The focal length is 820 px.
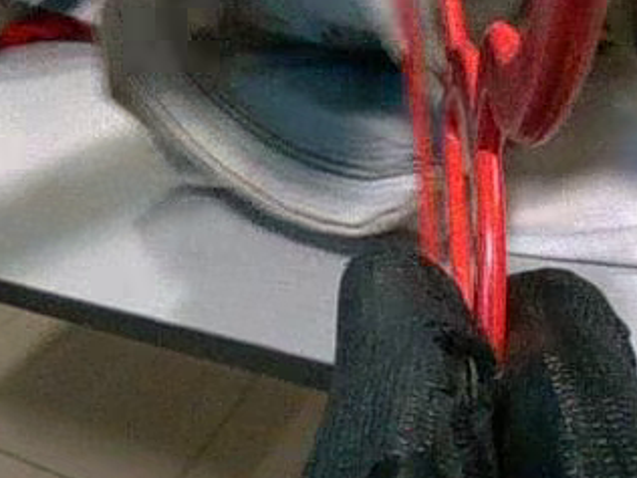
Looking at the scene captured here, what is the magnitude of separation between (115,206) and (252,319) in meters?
0.12

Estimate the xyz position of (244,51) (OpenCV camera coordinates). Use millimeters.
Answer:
(-29, -74, 327)

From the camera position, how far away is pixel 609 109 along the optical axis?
0.974ft

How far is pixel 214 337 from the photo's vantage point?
0.989 feet

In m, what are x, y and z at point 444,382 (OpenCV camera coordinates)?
(0.010, 0.011, 0.066)

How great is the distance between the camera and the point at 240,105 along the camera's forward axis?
1.081 feet

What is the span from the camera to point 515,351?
0.07 metres

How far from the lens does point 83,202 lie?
394 mm

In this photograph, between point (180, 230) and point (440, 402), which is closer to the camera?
point (440, 402)

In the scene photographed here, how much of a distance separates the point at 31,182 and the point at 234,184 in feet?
0.47

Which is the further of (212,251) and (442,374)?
(212,251)

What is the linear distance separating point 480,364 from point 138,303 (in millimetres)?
266

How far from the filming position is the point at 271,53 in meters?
0.33

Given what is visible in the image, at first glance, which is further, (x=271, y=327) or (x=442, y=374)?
(x=271, y=327)

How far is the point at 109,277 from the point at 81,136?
13.8cm

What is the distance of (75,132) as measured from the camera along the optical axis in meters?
0.46

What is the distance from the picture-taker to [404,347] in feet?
0.23

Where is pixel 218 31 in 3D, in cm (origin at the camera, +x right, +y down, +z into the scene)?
(-3.7, -7.8, 31.6)

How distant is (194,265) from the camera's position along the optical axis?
0.34 m

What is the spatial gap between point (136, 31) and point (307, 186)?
84mm
